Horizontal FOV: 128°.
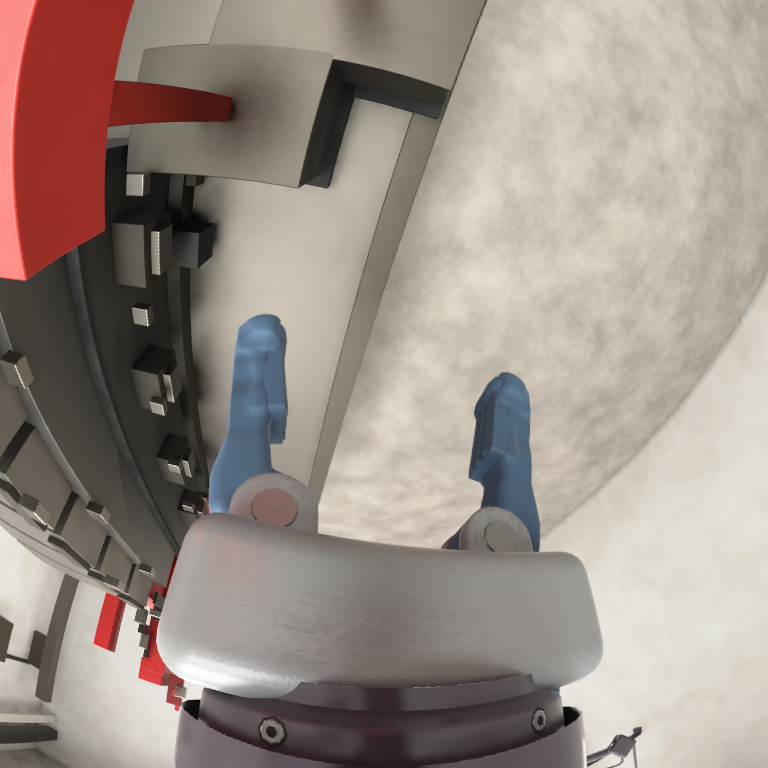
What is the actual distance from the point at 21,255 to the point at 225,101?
317mm

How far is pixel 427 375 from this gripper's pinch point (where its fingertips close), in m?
1.740

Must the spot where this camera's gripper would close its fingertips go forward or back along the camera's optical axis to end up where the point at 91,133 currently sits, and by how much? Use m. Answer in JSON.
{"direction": "back", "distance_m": 0.029}

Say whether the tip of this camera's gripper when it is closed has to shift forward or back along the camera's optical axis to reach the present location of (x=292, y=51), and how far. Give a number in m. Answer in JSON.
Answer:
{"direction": "forward", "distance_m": 0.124}

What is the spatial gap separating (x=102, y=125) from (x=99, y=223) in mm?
58

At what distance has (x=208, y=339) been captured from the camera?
727 millimetres

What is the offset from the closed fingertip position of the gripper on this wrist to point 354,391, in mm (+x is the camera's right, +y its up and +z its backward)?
(-166, -48, -1785)

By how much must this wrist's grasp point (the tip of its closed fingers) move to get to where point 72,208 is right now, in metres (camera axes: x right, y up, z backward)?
(-0.161, 0.083, 0.016)

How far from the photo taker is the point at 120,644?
222.9cm

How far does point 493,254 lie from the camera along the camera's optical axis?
1.405 meters

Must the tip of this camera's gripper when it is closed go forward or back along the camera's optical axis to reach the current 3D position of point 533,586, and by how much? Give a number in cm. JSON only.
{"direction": "back", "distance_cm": 7.7}

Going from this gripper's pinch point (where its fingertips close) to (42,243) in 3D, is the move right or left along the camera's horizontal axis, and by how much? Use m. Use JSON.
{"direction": "left", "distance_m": 0.163}

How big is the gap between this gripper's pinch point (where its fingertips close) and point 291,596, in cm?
9.3

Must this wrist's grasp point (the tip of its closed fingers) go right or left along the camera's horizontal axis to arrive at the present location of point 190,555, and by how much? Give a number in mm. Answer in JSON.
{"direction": "left", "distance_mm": 28}

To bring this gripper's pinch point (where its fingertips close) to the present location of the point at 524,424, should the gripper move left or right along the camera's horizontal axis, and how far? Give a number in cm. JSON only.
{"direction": "right", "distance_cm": 4.5}

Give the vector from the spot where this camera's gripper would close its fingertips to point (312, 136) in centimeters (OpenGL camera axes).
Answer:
(-8.6, 28.8, -20.5)

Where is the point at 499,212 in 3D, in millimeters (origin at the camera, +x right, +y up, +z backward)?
(491, 729, -1278)

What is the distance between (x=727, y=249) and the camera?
4.075ft

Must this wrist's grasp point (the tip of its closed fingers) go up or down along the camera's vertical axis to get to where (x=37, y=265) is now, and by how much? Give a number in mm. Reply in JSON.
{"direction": "up", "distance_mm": 50}
